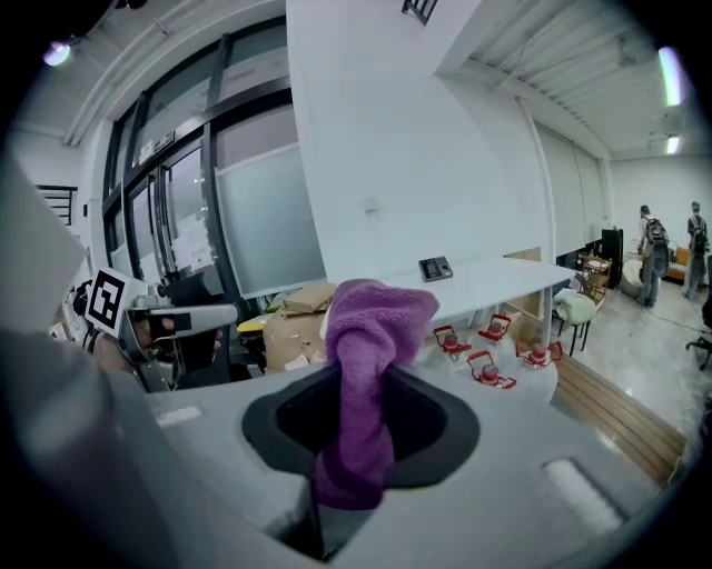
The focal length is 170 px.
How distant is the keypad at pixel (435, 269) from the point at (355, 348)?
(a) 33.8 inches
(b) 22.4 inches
(a) 33.8 inches
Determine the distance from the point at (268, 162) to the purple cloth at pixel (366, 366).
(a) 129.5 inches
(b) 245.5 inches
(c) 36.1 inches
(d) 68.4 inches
(d) 68.4 inches
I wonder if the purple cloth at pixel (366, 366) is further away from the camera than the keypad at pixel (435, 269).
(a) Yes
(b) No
(b) No
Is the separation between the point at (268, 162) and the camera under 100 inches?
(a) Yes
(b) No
(a) Yes
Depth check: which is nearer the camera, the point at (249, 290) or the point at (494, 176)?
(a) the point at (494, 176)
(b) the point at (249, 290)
(a) the point at (494, 176)
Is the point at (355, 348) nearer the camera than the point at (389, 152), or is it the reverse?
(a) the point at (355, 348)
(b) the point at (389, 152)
(a) the point at (355, 348)
